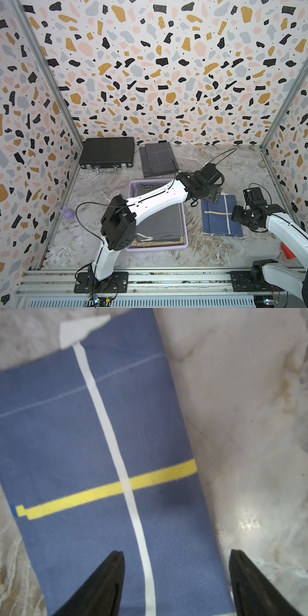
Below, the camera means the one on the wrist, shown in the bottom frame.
### What's the left-right, up-down, front-back correction to get the jaws on the folded pillowcase seen at 67,441? Tell me briefly.
Approximately 8.6 cm to the left, 4.1 cm up and 6.3 cm forward.

